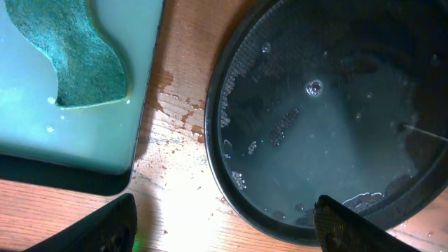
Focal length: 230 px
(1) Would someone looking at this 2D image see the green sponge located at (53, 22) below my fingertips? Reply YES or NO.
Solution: NO
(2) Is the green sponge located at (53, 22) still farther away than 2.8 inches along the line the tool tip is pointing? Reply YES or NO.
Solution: YES
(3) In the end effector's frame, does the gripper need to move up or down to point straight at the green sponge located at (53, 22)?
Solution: Up
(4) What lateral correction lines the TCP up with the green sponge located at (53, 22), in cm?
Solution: Left by 15.0 centimetres
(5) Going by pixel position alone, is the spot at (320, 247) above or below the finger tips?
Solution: Below
